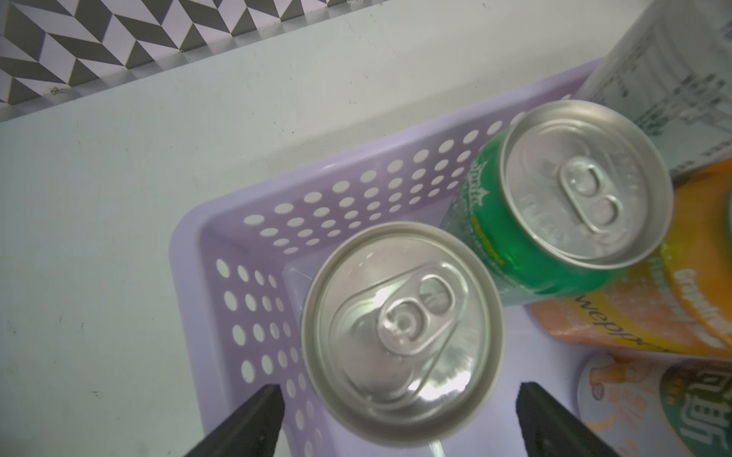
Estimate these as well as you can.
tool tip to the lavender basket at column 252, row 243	10 centimetres
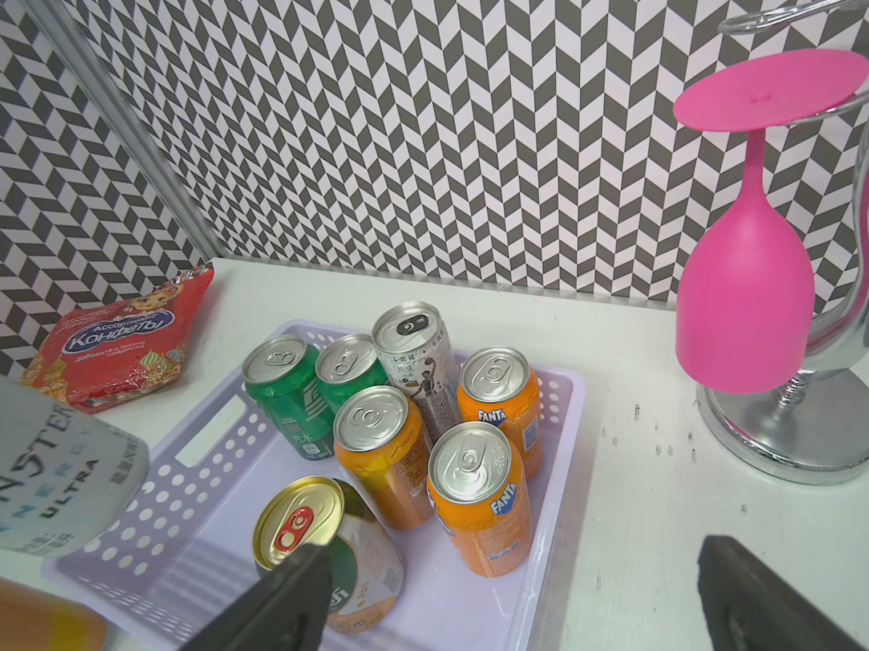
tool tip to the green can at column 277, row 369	29 centimetres
